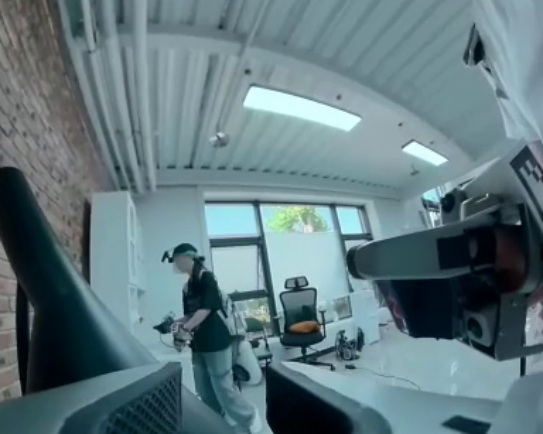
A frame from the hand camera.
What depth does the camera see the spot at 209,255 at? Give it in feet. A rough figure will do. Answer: Its depth is about 9 ft.
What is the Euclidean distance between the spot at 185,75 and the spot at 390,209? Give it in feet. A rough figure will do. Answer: 16 ft or so.
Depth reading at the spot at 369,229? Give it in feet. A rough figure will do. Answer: The depth is 16 ft.
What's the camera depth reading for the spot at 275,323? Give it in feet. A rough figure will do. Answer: Its depth is about 10 ft.
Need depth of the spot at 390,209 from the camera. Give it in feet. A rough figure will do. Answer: Its depth is about 16 ft.
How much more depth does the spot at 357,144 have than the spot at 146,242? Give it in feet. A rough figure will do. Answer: It's 3 ft deeper.
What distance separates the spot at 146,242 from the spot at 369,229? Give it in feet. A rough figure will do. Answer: My estimate is 15 ft.
